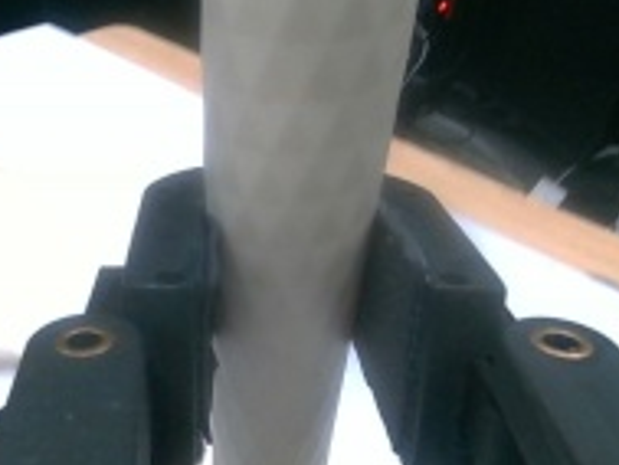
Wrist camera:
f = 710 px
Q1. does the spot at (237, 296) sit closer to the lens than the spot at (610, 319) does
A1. yep

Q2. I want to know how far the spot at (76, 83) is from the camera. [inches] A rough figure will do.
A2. approximately 23 in

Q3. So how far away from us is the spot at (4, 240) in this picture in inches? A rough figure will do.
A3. approximately 16 in

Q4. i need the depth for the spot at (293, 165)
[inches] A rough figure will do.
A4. approximately 3 in

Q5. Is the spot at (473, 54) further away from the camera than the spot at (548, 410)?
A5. yep

